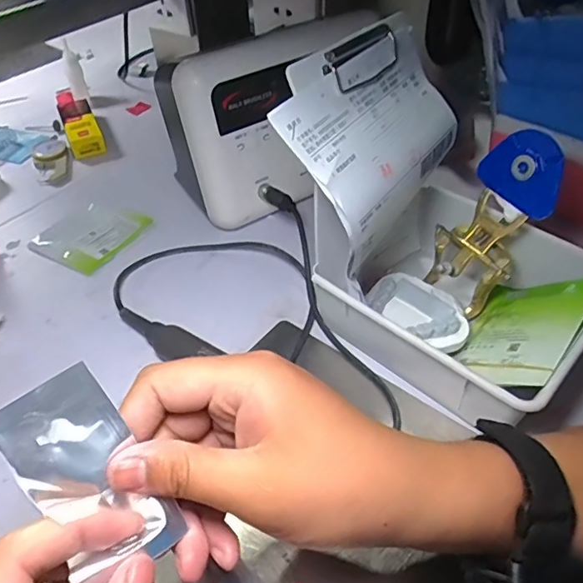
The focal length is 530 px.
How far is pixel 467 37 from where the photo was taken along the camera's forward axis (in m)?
0.496

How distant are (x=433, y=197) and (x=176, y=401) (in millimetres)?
306

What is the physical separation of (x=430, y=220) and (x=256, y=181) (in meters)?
0.157

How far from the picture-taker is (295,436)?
222 millimetres

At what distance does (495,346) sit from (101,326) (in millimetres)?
301

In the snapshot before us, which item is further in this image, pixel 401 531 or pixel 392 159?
pixel 392 159

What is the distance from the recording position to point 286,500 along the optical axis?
21.3 centimetres

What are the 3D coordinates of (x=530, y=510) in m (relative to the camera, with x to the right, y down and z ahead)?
(0.104, 0.095, 0.235)

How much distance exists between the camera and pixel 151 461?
223 mm

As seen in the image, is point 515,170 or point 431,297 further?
point 431,297

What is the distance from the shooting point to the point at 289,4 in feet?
1.791

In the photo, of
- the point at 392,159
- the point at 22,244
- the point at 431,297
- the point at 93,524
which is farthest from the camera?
the point at 22,244

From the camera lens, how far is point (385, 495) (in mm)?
217

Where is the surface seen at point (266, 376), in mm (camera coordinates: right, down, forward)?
(-11, 36, 231)

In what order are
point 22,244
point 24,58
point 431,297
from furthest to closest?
1. point 24,58
2. point 22,244
3. point 431,297

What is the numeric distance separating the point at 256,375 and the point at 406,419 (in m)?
0.174

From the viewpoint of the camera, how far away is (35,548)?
19.7 centimetres

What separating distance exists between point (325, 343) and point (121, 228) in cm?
23.6

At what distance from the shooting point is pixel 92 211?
53.8cm

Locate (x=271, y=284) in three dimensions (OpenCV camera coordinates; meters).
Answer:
(-0.017, -0.006, 0.453)

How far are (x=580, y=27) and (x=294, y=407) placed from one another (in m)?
0.394

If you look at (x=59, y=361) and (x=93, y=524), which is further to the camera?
(x=59, y=361)

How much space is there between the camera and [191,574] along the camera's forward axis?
0.225 meters
